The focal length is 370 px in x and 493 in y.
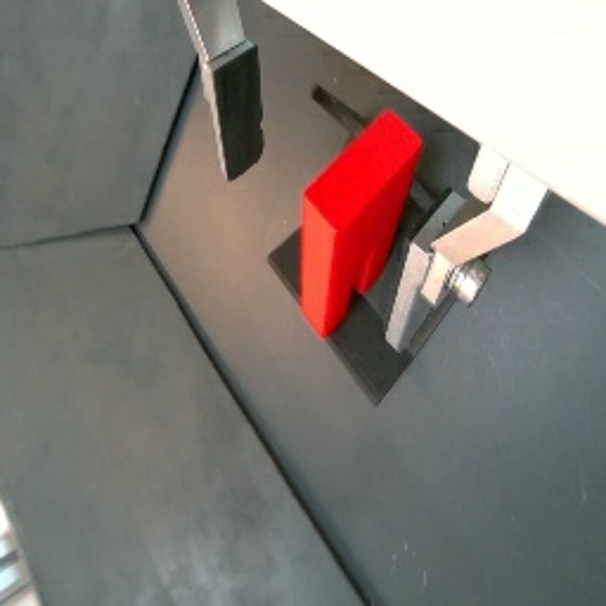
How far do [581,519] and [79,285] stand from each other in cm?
46.9

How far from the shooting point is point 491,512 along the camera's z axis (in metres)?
0.259

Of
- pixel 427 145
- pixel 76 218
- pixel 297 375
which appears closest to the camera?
pixel 427 145

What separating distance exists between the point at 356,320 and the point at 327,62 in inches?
6.10

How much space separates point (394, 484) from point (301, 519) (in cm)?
8.8

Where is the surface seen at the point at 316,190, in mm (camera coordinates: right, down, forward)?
(9, -40, 176)

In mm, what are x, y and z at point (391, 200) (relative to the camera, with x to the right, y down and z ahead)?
(52, -42, 200)

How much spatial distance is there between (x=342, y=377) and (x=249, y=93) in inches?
7.99

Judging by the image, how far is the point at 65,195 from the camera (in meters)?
0.402

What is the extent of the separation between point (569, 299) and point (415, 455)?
0.432ft

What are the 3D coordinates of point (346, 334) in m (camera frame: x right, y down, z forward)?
(0.037, 0.018, 0.273)

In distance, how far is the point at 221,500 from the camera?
1.091 ft

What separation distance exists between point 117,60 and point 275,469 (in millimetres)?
327

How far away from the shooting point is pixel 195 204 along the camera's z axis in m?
0.379

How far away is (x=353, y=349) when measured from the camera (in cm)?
26.9

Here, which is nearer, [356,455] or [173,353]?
[356,455]

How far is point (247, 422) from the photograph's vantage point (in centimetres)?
35.6

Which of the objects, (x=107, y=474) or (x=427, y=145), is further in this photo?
(x=107, y=474)

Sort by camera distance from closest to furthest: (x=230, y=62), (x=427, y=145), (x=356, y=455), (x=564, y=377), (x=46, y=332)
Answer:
(x=230, y=62)
(x=564, y=377)
(x=427, y=145)
(x=356, y=455)
(x=46, y=332)

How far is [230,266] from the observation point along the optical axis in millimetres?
362

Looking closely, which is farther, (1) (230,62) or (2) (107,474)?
(2) (107,474)

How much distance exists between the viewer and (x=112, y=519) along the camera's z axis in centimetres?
32.6

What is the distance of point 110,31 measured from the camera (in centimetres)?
33.8
